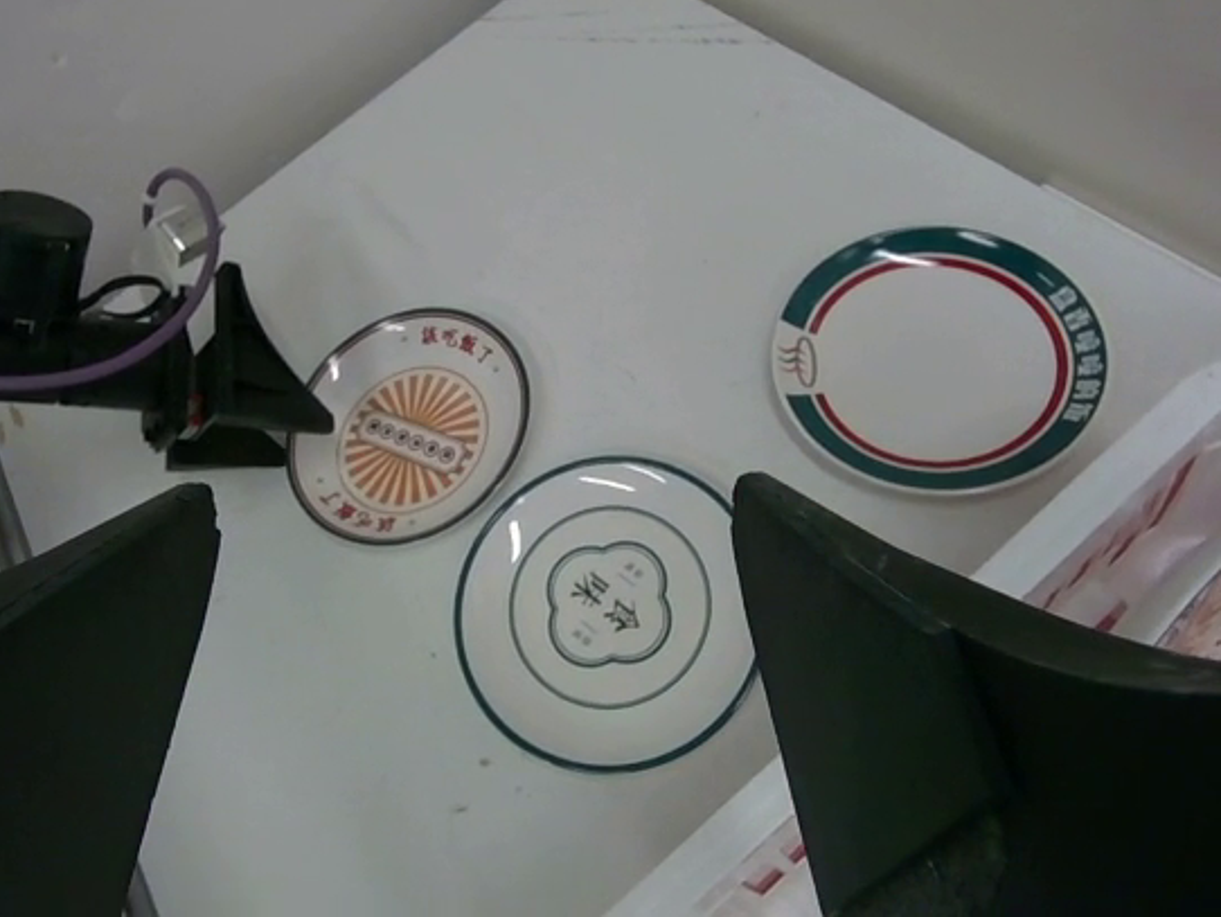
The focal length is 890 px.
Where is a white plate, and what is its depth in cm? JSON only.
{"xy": [602, 634], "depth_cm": 50.5}
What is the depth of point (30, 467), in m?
0.722
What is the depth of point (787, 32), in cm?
68.5
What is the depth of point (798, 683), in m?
0.116
